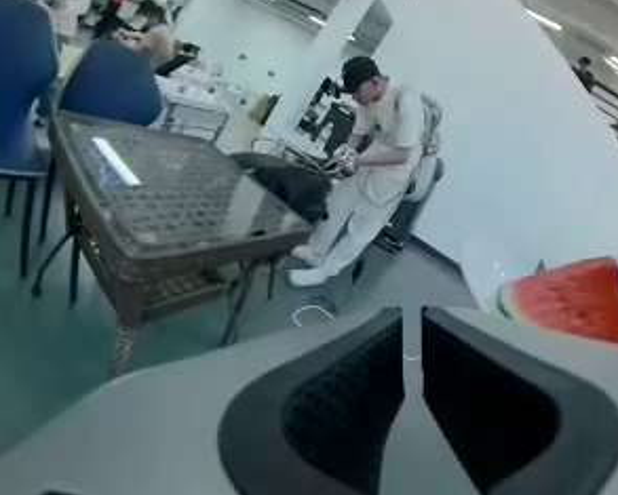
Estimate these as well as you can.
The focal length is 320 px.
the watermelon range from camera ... 0.14m
